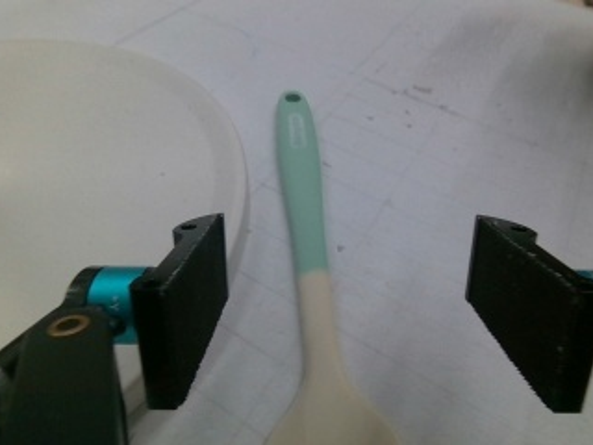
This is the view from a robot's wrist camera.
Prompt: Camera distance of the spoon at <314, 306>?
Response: 13.3 cm.

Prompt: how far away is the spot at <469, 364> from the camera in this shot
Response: 12.5 cm.

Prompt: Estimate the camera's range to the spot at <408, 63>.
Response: 23.4 cm.

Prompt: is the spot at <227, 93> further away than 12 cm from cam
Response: Yep.

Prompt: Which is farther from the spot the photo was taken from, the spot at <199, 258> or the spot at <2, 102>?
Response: The spot at <2, 102>.

